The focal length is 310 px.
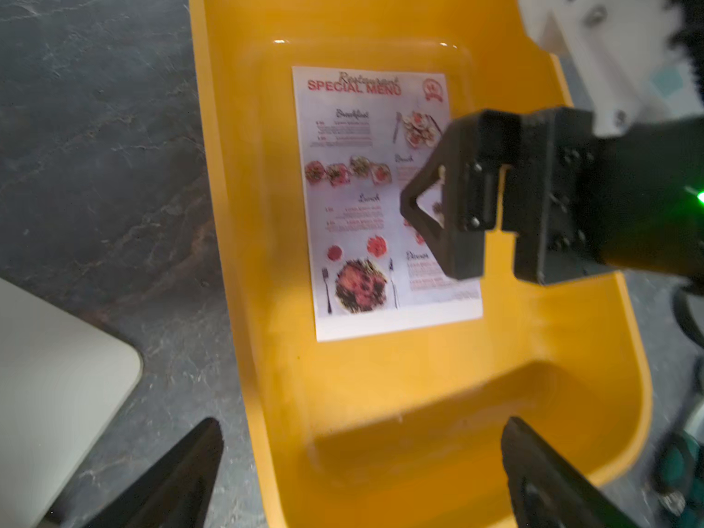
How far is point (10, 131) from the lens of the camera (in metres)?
0.207

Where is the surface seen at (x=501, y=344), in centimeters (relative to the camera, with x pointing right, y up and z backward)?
(12.5, -6.3, -25.6)

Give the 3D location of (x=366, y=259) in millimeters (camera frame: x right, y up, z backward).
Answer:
(11, 4, -242)

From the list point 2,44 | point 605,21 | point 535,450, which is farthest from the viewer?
point 2,44

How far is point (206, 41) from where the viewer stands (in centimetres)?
16.6

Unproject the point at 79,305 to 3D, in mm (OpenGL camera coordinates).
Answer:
(-173, -24, -200)

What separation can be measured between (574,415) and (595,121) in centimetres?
19.0

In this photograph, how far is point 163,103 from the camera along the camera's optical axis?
0.230m

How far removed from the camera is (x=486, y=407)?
243 mm

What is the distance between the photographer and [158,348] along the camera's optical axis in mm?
206

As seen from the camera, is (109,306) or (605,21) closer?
(605,21)

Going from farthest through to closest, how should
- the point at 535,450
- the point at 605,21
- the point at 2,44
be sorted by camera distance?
the point at 2,44 → the point at 605,21 → the point at 535,450

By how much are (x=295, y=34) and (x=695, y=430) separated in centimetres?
48.6

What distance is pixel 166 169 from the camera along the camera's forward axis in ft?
0.734

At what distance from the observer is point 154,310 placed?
0.208 m

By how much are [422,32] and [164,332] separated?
12.27 inches

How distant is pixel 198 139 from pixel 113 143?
5.5cm

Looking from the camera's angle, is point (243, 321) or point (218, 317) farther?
point (218, 317)

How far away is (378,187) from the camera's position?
9.99 inches

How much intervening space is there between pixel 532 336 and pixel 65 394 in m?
0.334

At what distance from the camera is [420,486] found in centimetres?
20.2

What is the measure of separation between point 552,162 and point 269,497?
17.9cm

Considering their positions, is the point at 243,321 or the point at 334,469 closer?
the point at 243,321
